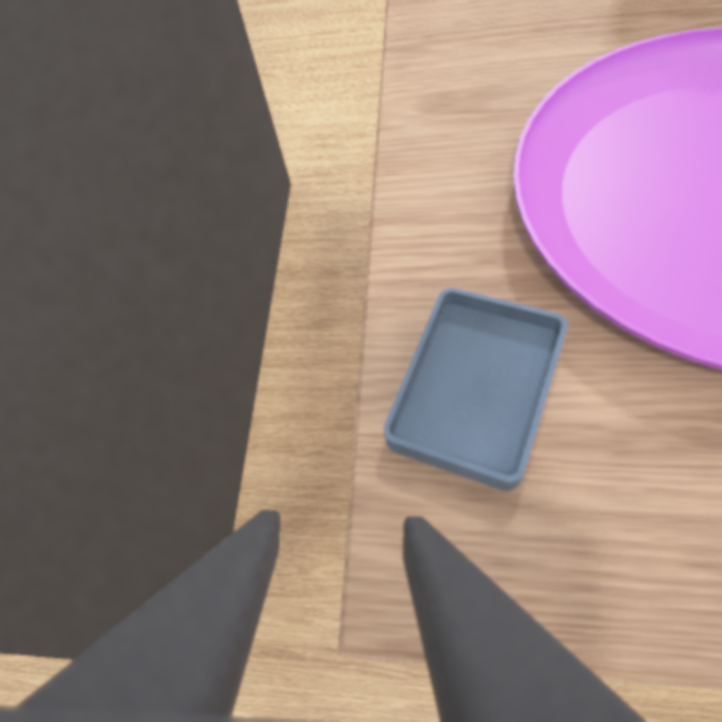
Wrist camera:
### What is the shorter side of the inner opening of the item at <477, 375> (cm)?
4.3 centimeters

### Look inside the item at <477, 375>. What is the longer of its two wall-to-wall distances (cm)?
6.2 centimeters

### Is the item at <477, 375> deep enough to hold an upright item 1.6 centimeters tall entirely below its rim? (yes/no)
no

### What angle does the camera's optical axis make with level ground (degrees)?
60 deg

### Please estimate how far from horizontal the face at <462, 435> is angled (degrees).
0 deg

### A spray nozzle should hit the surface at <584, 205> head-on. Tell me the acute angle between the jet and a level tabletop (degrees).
90 deg

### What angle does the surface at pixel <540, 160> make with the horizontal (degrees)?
26 deg

